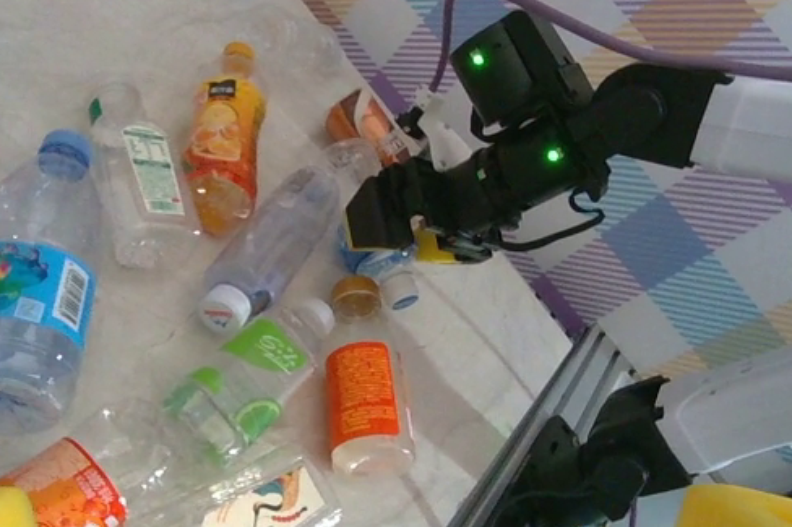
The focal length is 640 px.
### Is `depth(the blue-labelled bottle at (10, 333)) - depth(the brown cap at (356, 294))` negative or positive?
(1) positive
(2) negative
(2) negative

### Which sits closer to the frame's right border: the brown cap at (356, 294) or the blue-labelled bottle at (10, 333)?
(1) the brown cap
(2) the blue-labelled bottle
(1) the brown cap

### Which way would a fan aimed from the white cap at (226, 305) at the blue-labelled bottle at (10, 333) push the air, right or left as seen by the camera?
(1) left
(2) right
(1) left

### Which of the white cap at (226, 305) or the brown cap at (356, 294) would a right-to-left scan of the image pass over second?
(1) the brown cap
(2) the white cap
(2) the white cap

